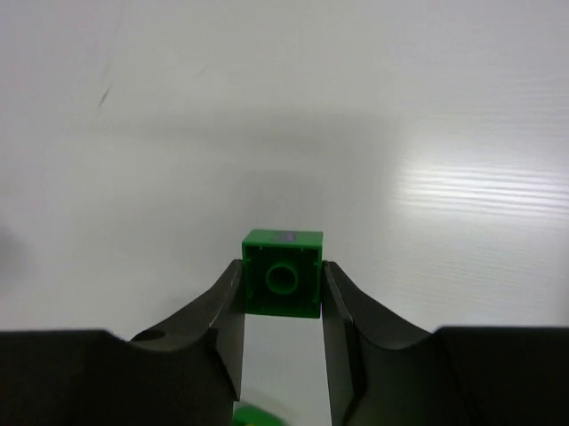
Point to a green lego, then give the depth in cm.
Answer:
(283, 272), 14.3 cm

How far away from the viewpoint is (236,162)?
28.0cm

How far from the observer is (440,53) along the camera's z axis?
0.779 ft

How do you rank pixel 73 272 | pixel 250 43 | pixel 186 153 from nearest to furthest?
pixel 250 43 < pixel 186 153 < pixel 73 272

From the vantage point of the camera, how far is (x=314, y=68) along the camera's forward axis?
10.10 inches

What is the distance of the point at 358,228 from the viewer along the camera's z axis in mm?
267

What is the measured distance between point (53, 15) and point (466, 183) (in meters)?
0.363

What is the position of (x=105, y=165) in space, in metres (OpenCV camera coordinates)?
(-0.164, -0.046, 0.307)

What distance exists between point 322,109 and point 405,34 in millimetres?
76

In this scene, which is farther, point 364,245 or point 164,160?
point 164,160

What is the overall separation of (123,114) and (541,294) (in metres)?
0.355

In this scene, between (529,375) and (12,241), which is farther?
(12,241)

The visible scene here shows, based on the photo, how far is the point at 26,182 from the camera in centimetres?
32.8

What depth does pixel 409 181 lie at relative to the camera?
0.254 metres

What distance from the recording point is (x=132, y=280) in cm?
31.8

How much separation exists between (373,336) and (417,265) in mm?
208

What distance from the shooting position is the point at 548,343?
33 mm

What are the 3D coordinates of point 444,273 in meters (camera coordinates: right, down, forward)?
(0.114, 0.042, 0.258)
